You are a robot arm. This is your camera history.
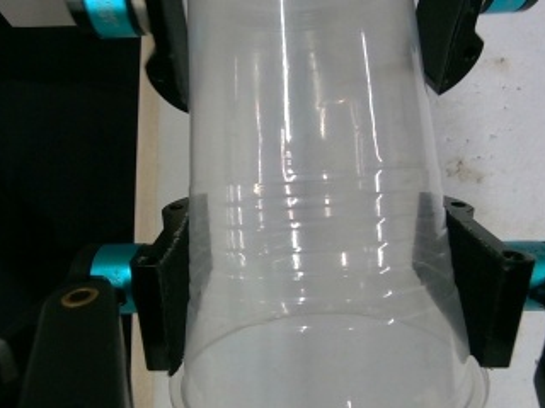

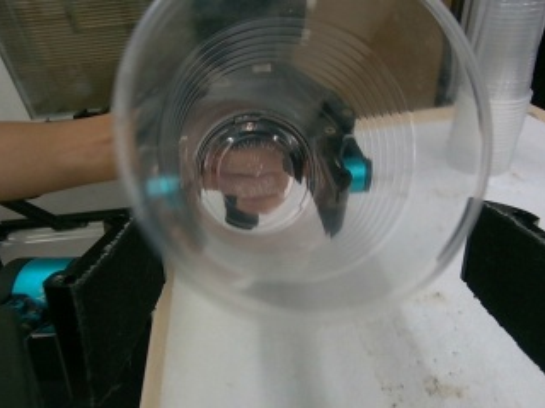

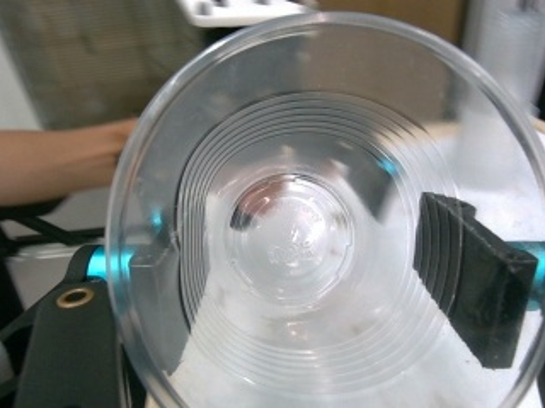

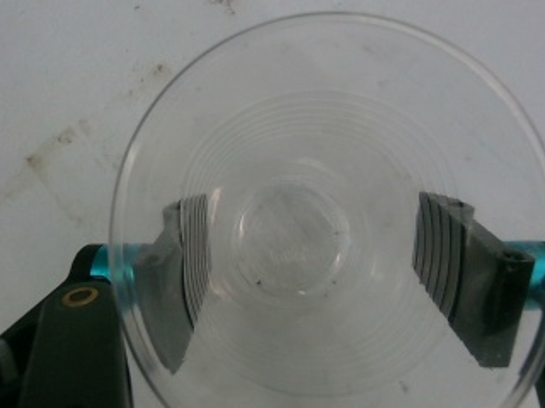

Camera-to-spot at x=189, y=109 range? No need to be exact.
Maybe 0.17 m.
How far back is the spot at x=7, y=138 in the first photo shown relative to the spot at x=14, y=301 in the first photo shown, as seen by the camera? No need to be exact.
It's 0.05 m farther away.
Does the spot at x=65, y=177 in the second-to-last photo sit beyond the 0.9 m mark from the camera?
no
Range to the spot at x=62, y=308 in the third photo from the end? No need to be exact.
About 0.06 m.
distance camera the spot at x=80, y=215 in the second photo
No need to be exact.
Approximately 1.57 m.
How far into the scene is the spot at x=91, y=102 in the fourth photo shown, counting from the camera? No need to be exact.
0.17 m, roughly.
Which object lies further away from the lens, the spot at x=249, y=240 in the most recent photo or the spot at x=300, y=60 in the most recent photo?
Probably the spot at x=300, y=60 in the most recent photo.
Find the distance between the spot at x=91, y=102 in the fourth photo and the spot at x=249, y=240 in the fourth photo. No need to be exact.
~0.10 m
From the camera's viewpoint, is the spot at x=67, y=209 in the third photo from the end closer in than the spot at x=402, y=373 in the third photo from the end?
no
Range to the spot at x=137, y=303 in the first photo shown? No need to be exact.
Its depth is about 0.07 m.
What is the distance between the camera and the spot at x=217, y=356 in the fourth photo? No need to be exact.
Estimated at 0.14 m.
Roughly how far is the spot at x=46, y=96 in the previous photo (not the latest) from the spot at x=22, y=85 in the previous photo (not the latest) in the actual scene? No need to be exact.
My estimate is 0.15 m.
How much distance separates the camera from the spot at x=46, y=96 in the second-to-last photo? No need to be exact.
Around 2.24 m.
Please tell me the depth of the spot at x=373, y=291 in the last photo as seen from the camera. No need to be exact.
0.15 m.
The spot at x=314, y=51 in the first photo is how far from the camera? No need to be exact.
Around 0.07 m.
